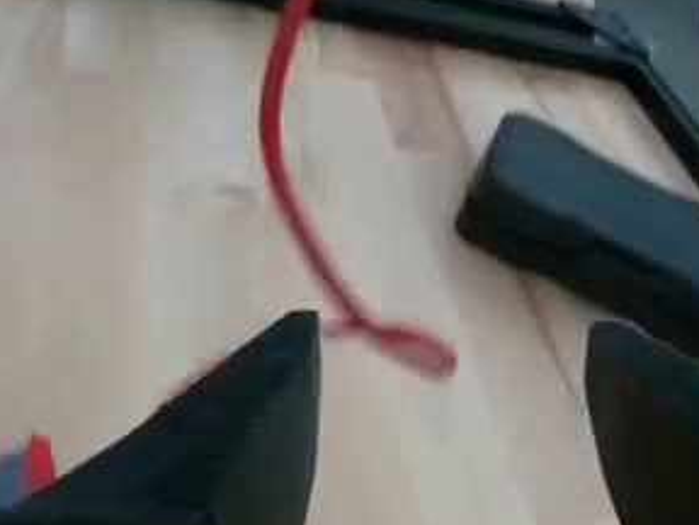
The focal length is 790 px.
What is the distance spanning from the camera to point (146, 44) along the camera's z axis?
1.403 ft

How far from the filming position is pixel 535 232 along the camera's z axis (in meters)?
0.380

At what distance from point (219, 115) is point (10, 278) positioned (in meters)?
0.147

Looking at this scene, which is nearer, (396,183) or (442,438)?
(442,438)

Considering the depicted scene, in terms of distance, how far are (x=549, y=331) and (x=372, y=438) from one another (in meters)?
0.118

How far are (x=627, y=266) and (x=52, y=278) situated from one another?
258 mm

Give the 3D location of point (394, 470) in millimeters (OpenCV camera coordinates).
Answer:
(17, 76, 293)

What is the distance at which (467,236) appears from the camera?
15.58 inches

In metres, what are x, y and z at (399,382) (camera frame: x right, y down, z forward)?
(0.021, 0.048, 0.323)

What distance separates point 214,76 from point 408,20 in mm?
160

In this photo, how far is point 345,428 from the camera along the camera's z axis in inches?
11.78

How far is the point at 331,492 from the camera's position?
0.918ft

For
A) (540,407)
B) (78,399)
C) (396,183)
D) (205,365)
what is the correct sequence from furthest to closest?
(396,183)
(540,407)
(205,365)
(78,399)

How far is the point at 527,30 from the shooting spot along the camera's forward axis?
570mm

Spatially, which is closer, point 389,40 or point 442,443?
point 442,443

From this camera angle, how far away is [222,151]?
38.6 centimetres

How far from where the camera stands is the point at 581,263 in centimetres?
38.1
